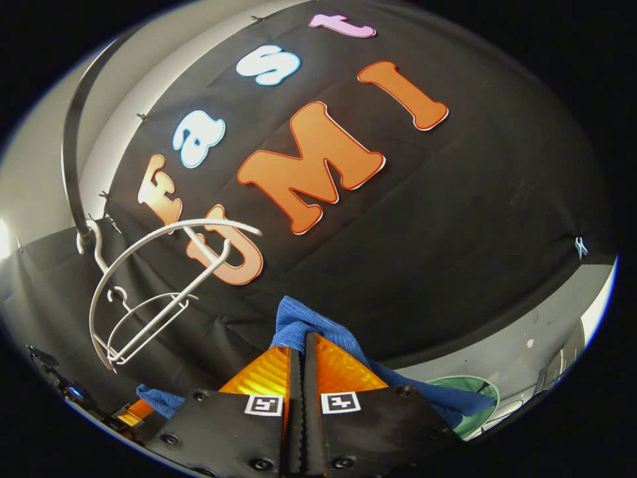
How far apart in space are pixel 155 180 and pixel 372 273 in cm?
93.5

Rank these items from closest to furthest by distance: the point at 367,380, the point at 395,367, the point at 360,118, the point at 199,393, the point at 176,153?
the point at 199,393 → the point at 367,380 → the point at 360,118 → the point at 176,153 → the point at 395,367

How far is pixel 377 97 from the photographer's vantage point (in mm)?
471

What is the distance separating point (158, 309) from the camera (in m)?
0.701

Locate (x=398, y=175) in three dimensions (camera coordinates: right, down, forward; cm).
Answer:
(22.6, -19.9, 54.0)

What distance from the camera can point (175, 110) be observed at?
1.866 ft

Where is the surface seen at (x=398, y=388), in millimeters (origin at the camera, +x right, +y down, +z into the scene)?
(36, 70, 63)

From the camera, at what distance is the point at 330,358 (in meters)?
0.103

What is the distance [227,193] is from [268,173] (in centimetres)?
16.3

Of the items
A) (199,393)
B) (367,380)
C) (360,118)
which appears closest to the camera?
(199,393)

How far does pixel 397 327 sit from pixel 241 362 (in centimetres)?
68.1

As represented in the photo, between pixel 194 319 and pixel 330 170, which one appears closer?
pixel 330 170

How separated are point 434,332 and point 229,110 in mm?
1215

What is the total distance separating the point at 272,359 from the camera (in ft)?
0.328

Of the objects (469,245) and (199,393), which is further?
(469,245)

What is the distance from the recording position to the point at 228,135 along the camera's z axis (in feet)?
1.894

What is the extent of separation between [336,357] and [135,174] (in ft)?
3.622

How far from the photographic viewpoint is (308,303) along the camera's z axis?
0.715 metres

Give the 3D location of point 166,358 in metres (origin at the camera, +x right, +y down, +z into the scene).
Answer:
(-0.679, 0.625, 0.637)

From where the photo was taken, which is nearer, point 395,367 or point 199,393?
point 199,393

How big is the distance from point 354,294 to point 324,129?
0.587m

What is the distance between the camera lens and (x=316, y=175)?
576 millimetres

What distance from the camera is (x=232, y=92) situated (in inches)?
20.76
